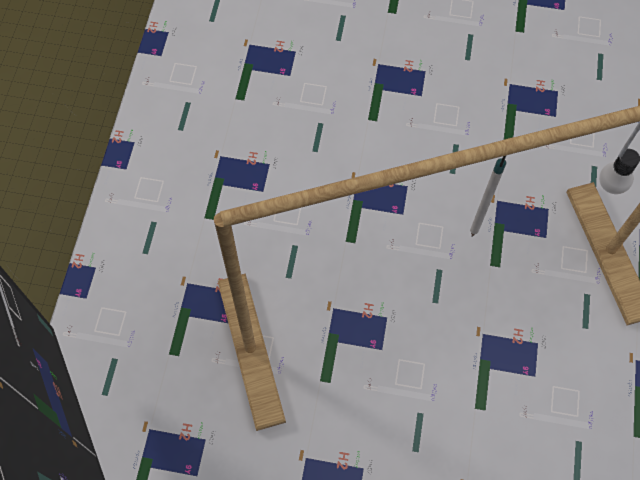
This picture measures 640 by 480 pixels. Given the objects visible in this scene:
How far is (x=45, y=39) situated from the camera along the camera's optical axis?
1.803m

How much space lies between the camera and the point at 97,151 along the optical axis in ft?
5.558

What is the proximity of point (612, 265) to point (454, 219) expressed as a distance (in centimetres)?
17.0

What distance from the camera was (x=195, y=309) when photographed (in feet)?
2.952

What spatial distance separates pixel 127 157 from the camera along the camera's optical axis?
3.193 feet

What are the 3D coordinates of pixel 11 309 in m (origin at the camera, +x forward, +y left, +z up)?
(0.647, 0.229, -0.052)

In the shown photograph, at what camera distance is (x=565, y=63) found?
1.029 meters

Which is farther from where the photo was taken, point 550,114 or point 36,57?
point 36,57

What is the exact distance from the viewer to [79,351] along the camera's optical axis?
88.1 centimetres

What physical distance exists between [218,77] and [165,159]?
122mm

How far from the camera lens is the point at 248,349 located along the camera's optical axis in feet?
2.813

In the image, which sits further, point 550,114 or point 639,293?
point 550,114

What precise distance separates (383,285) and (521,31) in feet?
1.220

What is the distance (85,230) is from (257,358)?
0.239 metres

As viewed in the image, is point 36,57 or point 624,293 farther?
point 36,57

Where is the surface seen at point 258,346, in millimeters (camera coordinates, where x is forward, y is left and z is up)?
(871, 61, -106)

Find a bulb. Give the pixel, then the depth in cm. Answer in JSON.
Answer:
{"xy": [619, 173], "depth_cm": 71.0}

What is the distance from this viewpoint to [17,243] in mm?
1613
